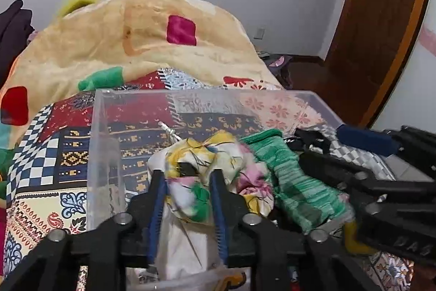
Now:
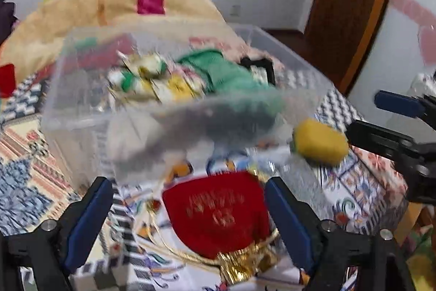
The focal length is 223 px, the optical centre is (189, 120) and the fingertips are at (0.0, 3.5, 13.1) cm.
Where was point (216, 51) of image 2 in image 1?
[279, 133]
